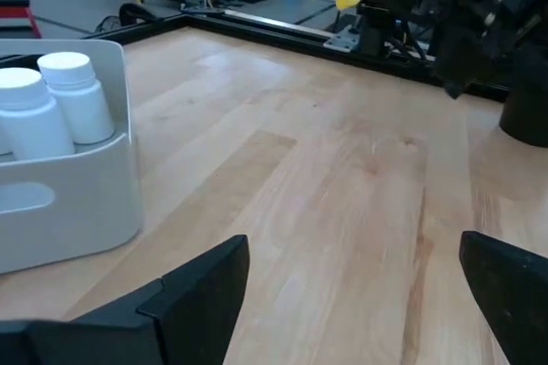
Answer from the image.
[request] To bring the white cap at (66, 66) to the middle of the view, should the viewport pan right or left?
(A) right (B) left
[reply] B
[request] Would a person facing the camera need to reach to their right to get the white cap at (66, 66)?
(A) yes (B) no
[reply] A
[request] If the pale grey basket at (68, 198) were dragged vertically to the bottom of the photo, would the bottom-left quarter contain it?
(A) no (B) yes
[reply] B
